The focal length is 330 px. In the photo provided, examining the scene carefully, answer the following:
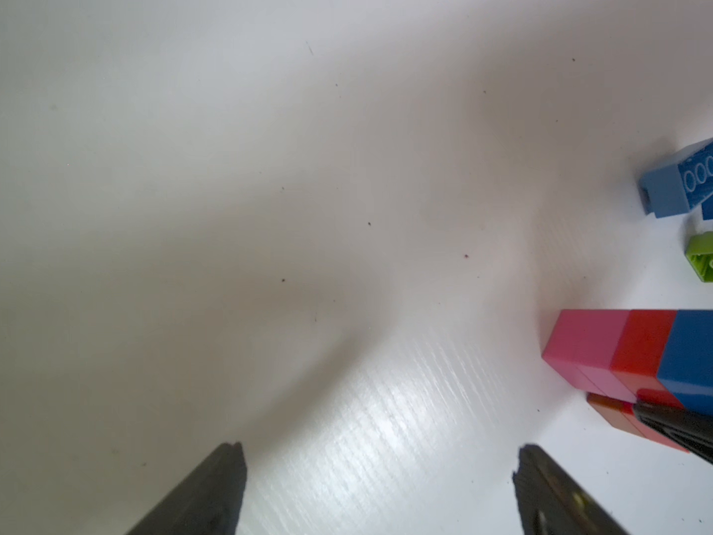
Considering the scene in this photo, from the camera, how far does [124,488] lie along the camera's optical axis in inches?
4.50

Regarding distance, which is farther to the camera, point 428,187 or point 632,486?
point 632,486

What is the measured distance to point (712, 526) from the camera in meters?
0.23

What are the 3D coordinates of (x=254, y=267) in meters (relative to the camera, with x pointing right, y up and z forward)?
(-0.039, 0.000, 0.132)

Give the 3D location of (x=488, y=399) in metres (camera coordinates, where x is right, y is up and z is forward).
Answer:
(0.068, -0.063, 0.164)

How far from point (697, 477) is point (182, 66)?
1.277ft

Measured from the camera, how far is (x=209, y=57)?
131mm

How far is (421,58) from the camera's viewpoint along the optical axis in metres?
0.16

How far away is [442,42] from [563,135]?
9.1cm

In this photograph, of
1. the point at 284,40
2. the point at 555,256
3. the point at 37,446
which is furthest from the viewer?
the point at 555,256

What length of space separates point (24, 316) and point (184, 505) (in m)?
0.08

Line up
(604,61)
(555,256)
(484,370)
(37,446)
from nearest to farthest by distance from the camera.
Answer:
1. (37,446)
2. (484,370)
3. (555,256)
4. (604,61)

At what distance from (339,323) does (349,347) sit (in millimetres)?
11

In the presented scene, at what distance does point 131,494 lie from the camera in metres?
0.12

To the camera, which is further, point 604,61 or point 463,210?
point 604,61

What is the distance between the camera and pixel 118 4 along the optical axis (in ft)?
0.40

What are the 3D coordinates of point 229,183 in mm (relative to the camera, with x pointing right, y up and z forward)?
(-48, 30, 131)

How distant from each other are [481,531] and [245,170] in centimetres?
19.0

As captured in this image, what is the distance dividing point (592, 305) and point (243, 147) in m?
0.21

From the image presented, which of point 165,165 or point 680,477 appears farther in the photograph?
point 680,477

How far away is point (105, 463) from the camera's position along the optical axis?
0.11 metres

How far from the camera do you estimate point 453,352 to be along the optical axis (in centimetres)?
15.9

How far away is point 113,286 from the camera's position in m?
0.12
